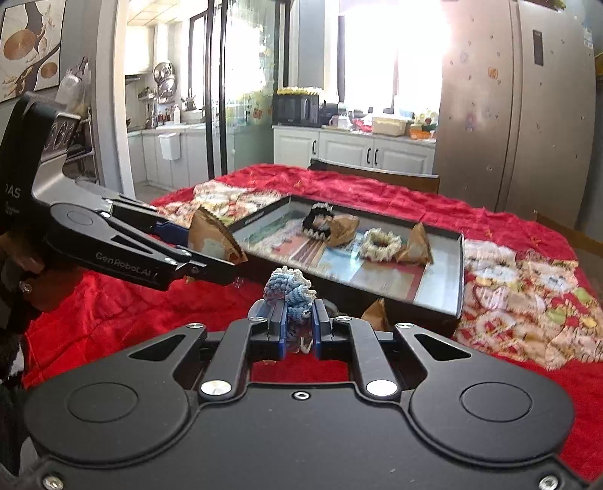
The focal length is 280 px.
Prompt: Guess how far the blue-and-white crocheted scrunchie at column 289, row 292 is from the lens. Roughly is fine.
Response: 14cm.

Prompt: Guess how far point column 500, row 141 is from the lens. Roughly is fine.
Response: 109cm.

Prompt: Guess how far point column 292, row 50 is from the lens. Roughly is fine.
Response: 217cm.

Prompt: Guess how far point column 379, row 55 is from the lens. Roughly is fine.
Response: 192cm.

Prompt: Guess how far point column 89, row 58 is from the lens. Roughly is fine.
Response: 94cm.

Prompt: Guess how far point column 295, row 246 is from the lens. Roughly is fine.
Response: 42cm.

